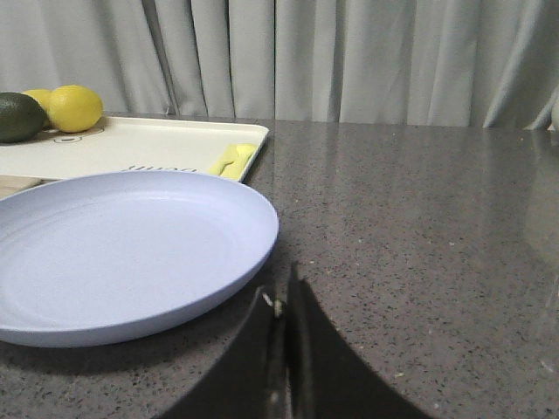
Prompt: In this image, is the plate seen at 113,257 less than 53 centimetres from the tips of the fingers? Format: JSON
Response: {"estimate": true}

